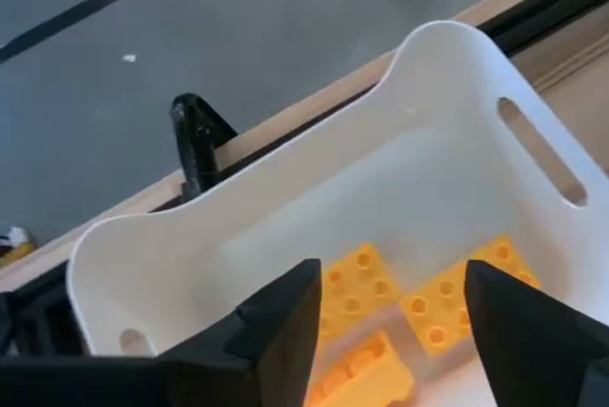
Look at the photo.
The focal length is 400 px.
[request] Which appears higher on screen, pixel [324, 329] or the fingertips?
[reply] the fingertips
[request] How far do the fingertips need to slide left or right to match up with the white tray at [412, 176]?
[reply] right by 1.8 centimeters
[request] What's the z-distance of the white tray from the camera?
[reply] approximately 23.3 centimeters
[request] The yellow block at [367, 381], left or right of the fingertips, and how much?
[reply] left by 0.8 centimeters
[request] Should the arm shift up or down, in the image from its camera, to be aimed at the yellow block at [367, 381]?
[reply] down
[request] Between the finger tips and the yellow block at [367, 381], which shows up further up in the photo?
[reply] the finger tips
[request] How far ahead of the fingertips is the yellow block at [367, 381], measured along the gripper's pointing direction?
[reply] approximately 5.2 centimeters
